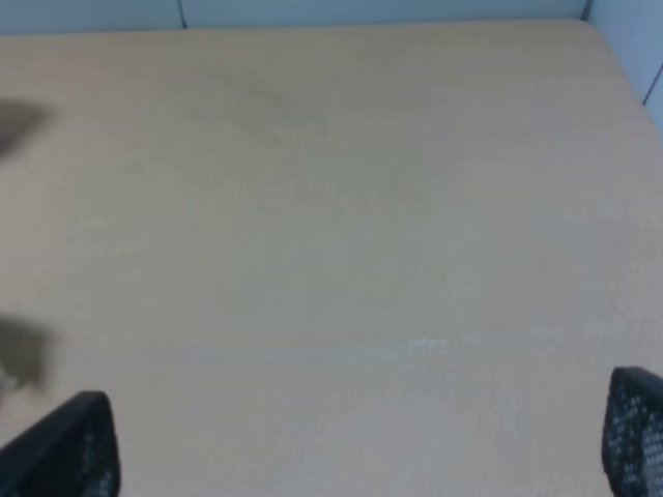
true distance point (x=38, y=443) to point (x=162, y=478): 298 mm.
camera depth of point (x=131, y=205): 496 mm.
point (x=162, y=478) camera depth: 363 mm.
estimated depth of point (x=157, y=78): 601 mm.
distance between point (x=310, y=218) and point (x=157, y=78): 231 mm.
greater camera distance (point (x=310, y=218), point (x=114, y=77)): Point (x=114, y=77).
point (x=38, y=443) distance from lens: 89 mm.
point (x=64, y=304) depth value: 435 mm.
